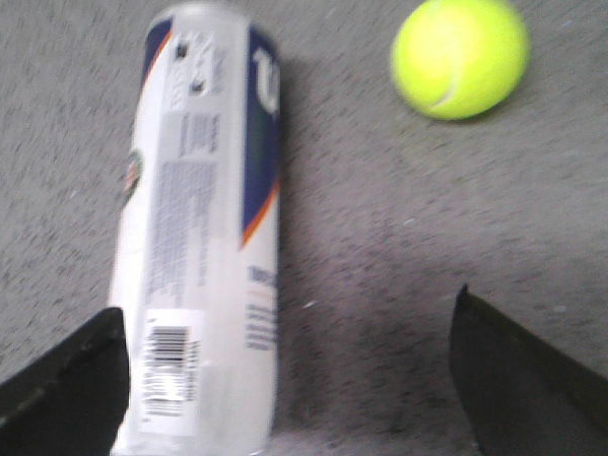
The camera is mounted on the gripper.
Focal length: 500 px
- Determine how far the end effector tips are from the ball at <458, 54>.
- About 18.5 cm from the ball at <458, 54>.
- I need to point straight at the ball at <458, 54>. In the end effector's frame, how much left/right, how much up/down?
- It's 8.3 cm to the right and 5.2 cm up in the gripper's frame.
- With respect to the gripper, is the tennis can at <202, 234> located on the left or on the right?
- Should be left.
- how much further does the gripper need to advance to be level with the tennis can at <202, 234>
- Roughly 9.4 cm ahead of the tips.
